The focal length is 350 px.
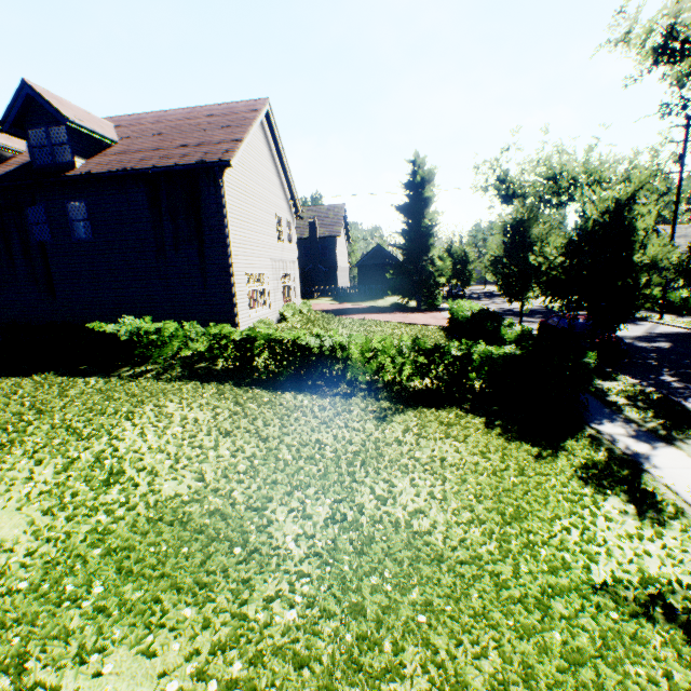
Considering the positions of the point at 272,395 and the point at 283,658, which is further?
the point at 272,395

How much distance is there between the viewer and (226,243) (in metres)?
13.9

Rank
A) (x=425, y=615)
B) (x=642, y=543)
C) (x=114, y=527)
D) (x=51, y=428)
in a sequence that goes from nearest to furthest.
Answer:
(x=425, y=615) < (x=114, y=527) < (x=642, y=543) < (x=51, y=428)

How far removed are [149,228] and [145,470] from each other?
1207 centimetres

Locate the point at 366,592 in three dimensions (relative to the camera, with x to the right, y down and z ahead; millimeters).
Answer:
(231, 2708, 3793)

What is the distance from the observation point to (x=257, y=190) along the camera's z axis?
17.0m

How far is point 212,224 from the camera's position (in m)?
14.0

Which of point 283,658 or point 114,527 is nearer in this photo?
point 283,658

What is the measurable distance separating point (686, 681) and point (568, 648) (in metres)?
1.00

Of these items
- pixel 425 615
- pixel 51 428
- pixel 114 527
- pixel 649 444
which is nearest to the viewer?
pixel 425 615

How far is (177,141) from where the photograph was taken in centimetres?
1505

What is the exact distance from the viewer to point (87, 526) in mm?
4492

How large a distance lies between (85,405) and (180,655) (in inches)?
277

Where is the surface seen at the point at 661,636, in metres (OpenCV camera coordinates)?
(3.31, 3.05, 3.62)

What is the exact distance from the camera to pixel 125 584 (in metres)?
3.72

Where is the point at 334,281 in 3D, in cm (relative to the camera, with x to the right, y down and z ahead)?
(-137, -776, 4172)

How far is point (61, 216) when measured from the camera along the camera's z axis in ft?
48.5

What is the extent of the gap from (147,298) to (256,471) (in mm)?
12435

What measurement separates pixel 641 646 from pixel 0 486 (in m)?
8.33

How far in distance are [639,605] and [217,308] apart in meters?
14.6

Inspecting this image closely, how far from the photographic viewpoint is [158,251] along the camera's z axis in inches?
572

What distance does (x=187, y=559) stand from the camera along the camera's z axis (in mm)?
4066
